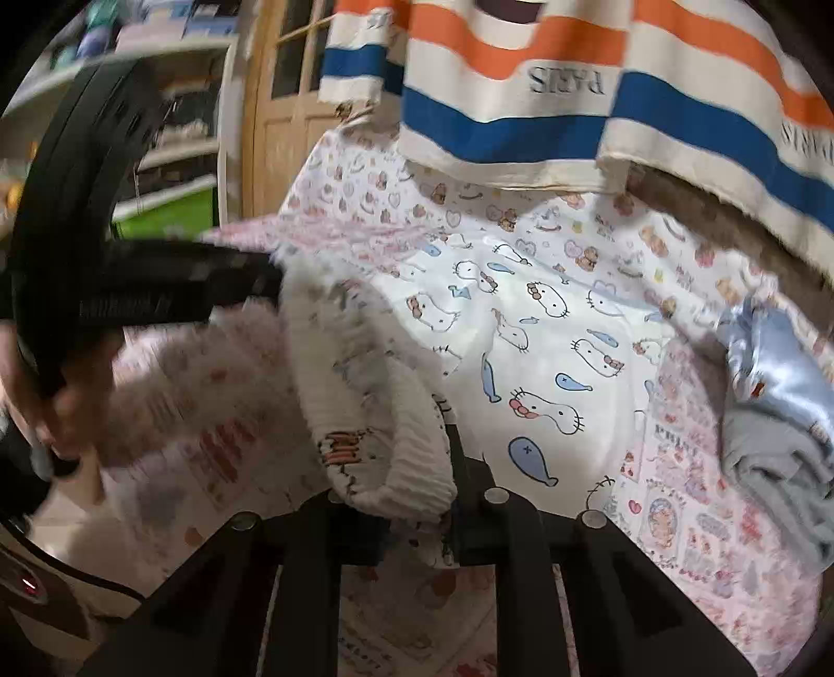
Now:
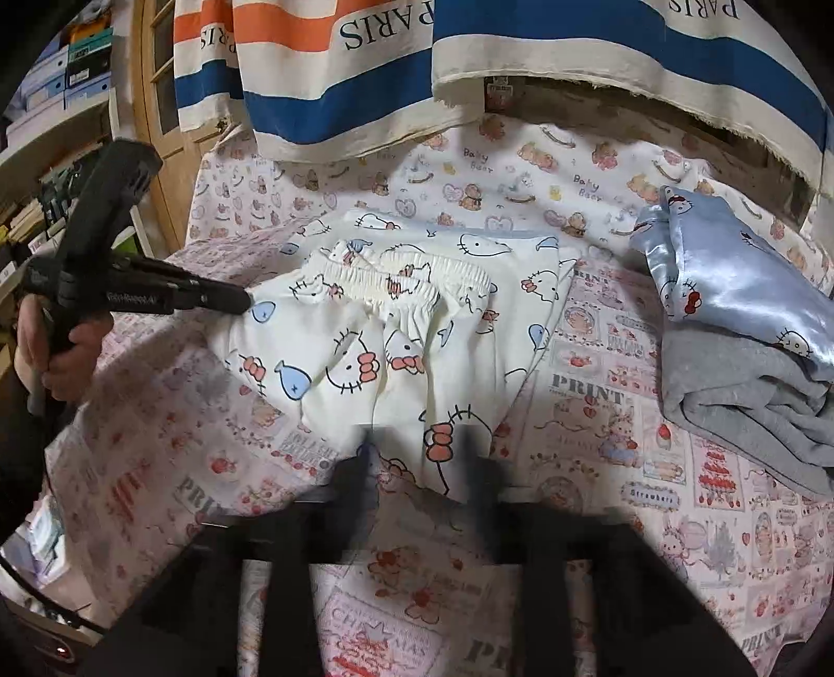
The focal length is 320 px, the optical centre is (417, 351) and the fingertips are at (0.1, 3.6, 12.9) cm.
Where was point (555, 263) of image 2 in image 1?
[659, 336]
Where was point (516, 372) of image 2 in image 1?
[639, 412]
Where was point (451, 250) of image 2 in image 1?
[581, 301]
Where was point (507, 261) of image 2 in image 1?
[623, 324]
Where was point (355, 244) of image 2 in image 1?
[497, 268]
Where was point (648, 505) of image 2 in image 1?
[712, 533]
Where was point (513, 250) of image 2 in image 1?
[626, 315]
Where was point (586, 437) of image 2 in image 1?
[677, 474]
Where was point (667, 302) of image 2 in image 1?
[737, 386]
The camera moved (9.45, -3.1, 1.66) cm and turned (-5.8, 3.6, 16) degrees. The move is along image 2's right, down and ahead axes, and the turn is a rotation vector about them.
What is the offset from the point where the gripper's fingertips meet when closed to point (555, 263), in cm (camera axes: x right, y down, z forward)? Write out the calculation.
Match in image 1: (659, 336)
Lens distortion: too large to triangulate
Estimated depth ≈ 25.0 cm
Right of the camera ≈ 11.9 cm
Down from the camera ≈ -7.5 cm
Offset = (right, down, depth) − fingertips = (11.9, -7.5, 25.0) − (0.1, 3.6, 12.9) = (11.8, -11.1, 12.1) cm
Between the fingers? no
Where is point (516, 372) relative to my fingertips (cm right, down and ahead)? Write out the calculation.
Match in image 1: (639, 412)
Lens distortion: too large to triangulate
Estimated depth ≈ 18.2 cm
Right of the camera ≈ 5.8 cm
Down from the camera ≈ 1.2 cm
Offset = (right, down, depth) − fingertips = (5.8, 1.2, 18.2) − (0.1, 3.6, 12.9) = (5.7, -2.4, 5.3) cm
Between the fingers? no
